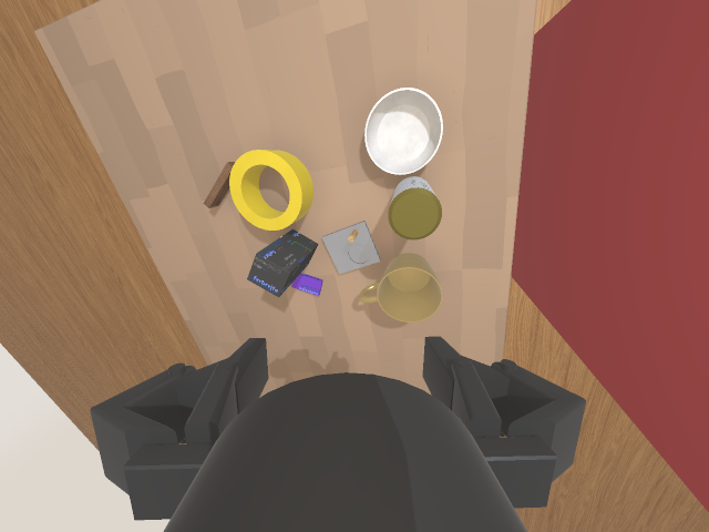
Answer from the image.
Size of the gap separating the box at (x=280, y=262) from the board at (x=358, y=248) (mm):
13
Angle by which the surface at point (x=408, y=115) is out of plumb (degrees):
90
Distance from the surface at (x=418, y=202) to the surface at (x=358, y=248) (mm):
184
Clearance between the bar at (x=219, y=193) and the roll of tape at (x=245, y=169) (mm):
12
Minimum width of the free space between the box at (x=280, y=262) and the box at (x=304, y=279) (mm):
21
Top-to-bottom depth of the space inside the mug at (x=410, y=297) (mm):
72
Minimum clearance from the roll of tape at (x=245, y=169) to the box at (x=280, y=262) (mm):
12
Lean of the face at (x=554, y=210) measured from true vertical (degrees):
0
